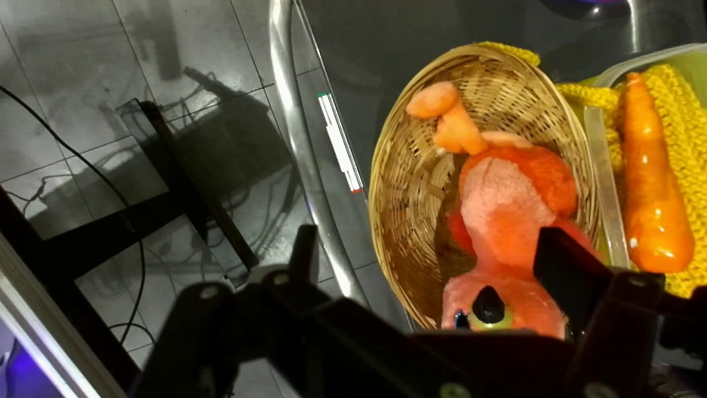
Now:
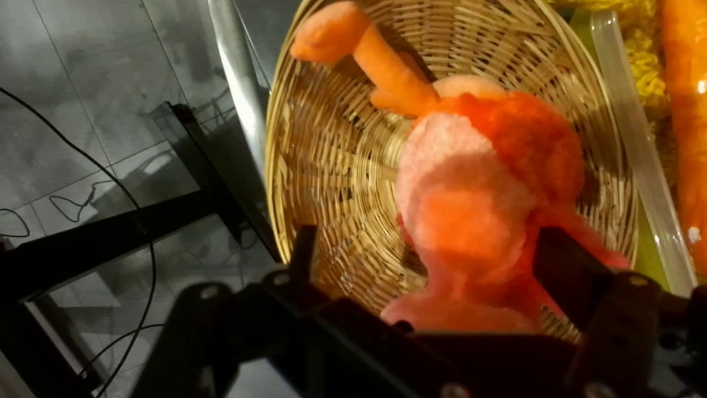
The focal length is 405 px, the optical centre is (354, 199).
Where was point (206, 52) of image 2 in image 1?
[177, 51]
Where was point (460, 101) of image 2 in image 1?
[508, 150]
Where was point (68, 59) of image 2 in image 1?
[20, 45]
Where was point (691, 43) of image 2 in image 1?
[641, 133]
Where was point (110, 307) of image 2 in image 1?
hidden
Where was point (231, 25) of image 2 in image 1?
[289, 61]
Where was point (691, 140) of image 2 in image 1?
[636, 183]
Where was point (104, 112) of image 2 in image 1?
[60, 103]
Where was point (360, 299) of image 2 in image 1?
[418, 281]
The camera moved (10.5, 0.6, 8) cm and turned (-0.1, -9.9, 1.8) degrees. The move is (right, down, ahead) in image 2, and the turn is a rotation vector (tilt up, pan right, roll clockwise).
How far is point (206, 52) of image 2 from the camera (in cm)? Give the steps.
Match in image 1: (177, 51)
Lens distortion: small
Corrected for the turn = (177, 51) rotated by (0.1, 9.9, -1.8) degrees = (251, 63)
Shift in x = 251 - 206 = 45 px
Pixels from centre = 251 - 354 = -103 px
Depth = (focal length * move right - pixels from centre * move ahead) / shift = (405 * 10.5 - (-103) * 8) / 45 = (4252.5 - (-824)) / 45 = 5076.5 / 45 = 112.8 cm
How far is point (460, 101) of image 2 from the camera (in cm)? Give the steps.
Match in image 1: (508, 150)
Lens distortion: small
Corrected for the turn = (508, 150) rotated by (0.1, 9.9, -1.8) degrees = (593, 139)
Shift in x = 593 - 460 = 133 px
Pixels from centre = 593 - 354 = 239 px
Depth = (focal length * move right - pixels from centre * move ahead) / shift = (405 * 10.5 - 239 * 8) / 133 = (4252.5 - 1912) / 133 = 2340.5 / 133 = 17.6 cm
